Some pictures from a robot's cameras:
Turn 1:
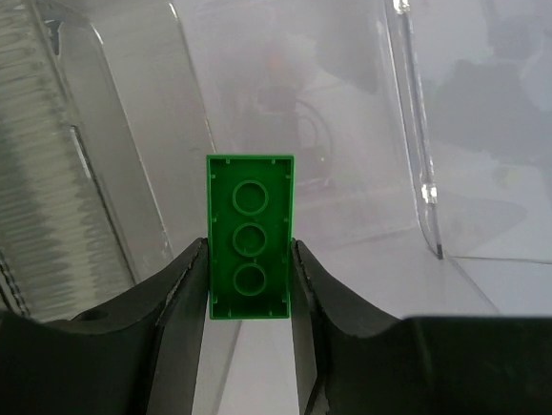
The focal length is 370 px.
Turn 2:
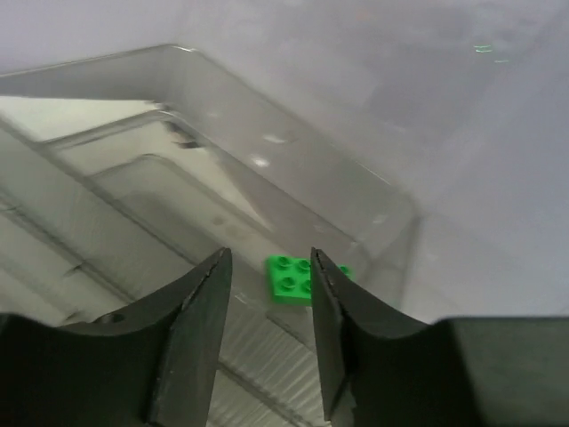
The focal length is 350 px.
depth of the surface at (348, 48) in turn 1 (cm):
27.6
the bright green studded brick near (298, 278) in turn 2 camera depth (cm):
22.6
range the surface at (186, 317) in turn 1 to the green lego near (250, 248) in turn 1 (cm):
4.7
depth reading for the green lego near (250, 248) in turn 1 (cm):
14.2
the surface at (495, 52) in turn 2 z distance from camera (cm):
21.7
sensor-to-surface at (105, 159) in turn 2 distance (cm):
28.1
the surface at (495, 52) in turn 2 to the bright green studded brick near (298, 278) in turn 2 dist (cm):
19.0
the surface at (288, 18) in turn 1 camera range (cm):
27.2
